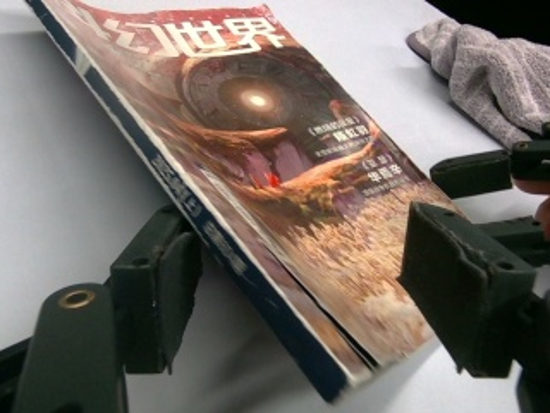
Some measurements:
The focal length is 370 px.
the spot at pixel <488, 188> depth (from camera) (centimeters): 21.5
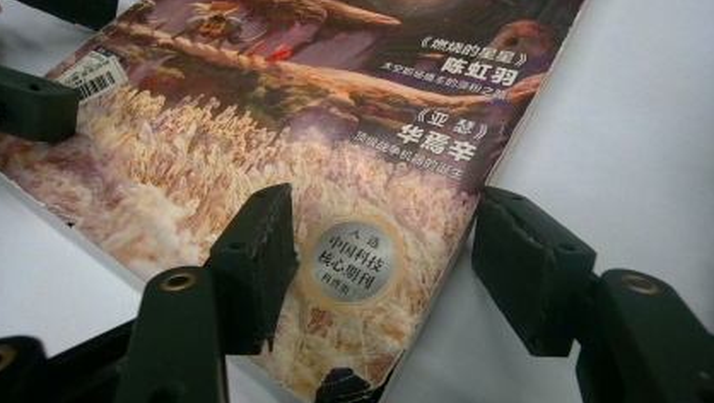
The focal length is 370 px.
the spot at pixel <275, 28> depth (from camera) (centimeters): 15.7
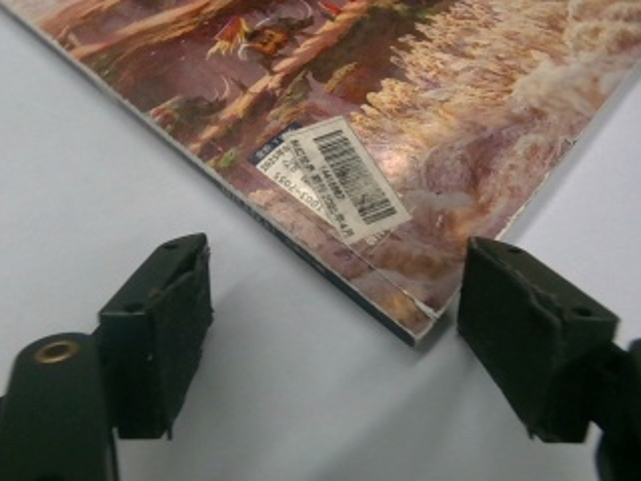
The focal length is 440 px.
the spot at pixel <57, 171> depth (from camera) (centimeters): 12.5
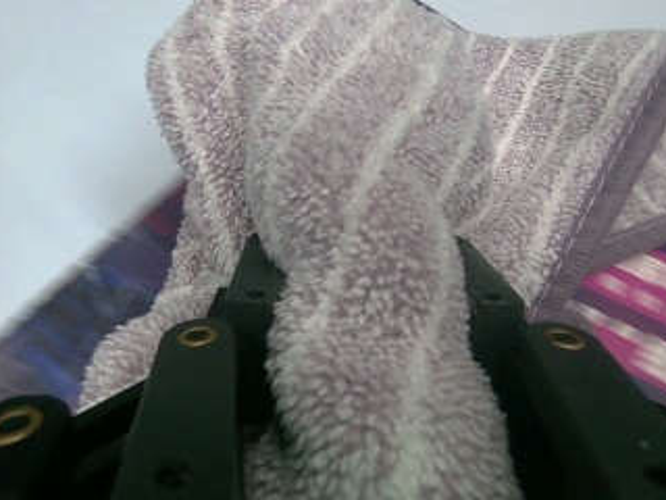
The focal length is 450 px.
the spot at pixel <402, 223> depth (from camera) (centimeters): 7.3
